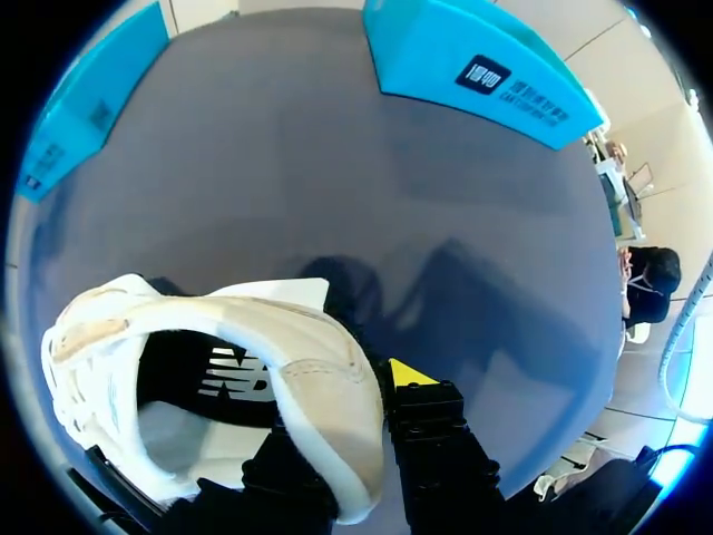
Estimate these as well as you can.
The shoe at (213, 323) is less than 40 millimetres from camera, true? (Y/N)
N

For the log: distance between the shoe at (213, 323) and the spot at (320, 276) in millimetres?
117

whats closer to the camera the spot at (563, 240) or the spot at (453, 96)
spot at (453, 96)

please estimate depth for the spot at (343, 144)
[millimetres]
199

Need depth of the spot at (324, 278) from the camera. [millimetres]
185

